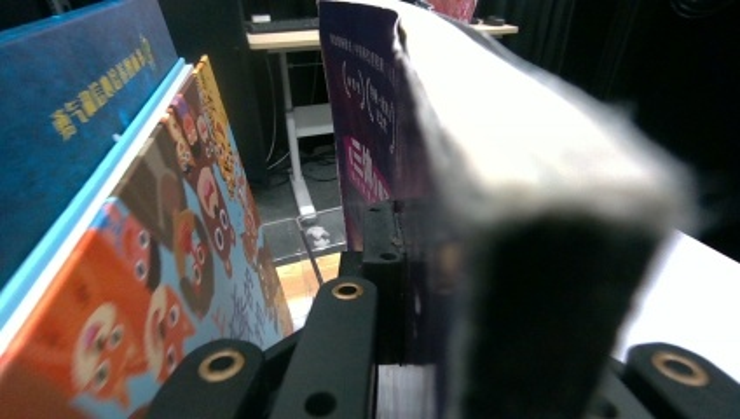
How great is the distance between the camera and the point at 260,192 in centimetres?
187.9

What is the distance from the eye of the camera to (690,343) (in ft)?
1.439
